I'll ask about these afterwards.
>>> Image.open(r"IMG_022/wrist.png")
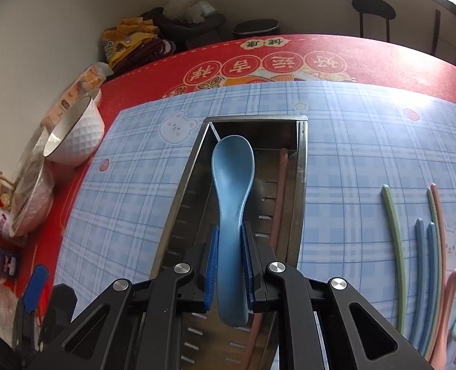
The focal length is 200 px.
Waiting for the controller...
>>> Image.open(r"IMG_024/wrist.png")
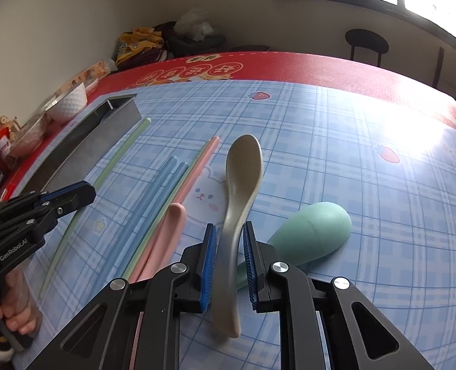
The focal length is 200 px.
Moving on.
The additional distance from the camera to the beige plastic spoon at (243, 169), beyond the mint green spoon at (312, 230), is 4 cm.
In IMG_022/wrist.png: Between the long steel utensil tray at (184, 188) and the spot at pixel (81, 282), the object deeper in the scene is the spot at pixel (81, 282).
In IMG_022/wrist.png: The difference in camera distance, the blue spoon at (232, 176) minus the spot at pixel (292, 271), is 8 cm.
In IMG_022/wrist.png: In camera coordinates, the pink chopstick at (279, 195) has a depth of 17 cm.
